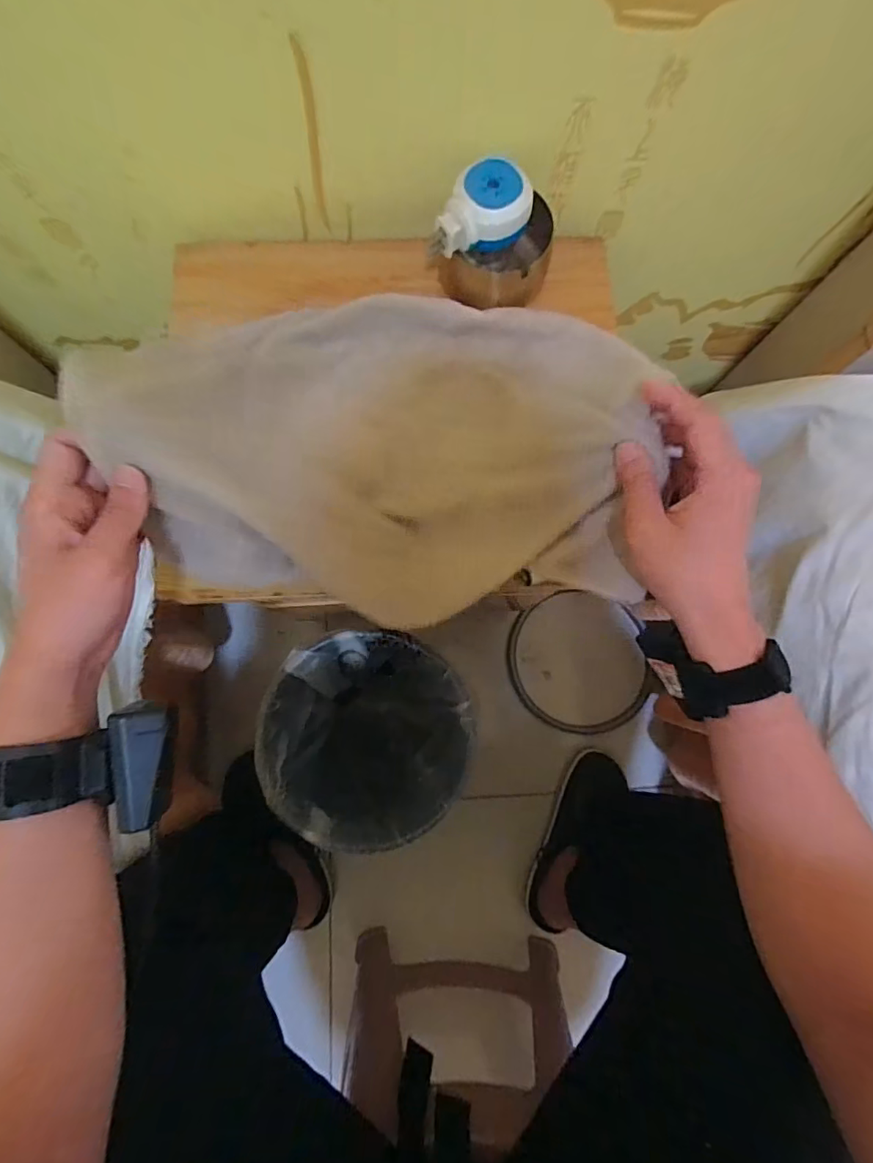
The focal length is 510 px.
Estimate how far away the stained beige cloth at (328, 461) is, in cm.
36.2
